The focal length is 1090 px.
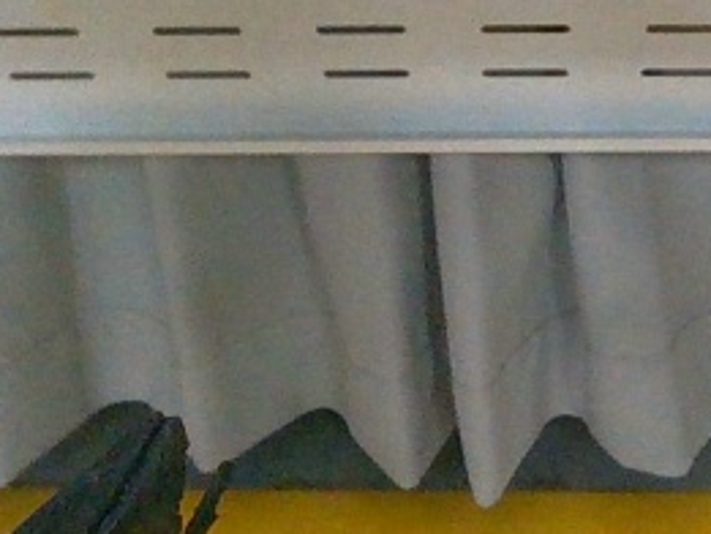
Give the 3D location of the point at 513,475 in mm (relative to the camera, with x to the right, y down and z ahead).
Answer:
(127, 166, 873)

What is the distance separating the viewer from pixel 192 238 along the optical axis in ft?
2.42

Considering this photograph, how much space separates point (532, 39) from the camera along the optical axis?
569mm

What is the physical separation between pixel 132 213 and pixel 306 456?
25.1 centimetres

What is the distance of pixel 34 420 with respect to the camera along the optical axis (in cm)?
84.3

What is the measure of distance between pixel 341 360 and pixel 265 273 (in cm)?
9.4

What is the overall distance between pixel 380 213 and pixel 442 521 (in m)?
0.27

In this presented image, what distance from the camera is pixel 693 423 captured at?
31.07 inches

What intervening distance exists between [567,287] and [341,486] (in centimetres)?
25.7

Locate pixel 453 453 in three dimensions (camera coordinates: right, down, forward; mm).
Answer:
(80, 148, 879)

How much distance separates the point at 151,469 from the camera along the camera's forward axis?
96 mm

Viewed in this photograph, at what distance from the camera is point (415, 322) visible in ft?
2.49

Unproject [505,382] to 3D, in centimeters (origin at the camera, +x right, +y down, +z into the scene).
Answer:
(10.6, 8.1, 76.5)

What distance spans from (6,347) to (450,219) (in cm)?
32.6

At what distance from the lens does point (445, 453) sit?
2.885 ft

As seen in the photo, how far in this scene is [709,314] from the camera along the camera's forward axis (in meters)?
0.76

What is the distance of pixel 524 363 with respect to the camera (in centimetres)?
77.9

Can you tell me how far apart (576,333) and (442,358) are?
0.10 meters
